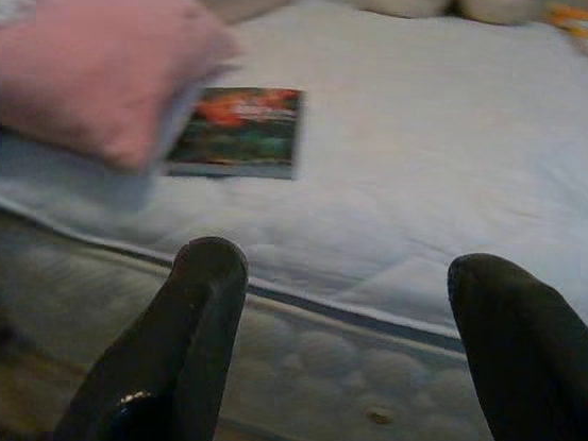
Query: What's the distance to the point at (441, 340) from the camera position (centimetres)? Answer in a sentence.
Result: Relative to the camera, the point at (441, 340) sits at a depth of 38.0 centimetres.
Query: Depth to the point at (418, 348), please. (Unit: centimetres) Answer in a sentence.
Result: The point at (418, 348) lies at roughly 39.1 centimetres from the camera.
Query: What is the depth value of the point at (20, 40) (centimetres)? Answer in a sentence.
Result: The camera sees the point at (20, 40) at a depth of 41.1 centimetres.
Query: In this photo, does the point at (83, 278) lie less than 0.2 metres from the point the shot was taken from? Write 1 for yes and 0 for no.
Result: 0
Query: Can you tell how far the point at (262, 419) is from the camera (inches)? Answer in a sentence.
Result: The estimated depth of the point at (262, 419) from the camera is 20.0 inches.
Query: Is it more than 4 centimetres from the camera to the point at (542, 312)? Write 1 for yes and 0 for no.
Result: 1
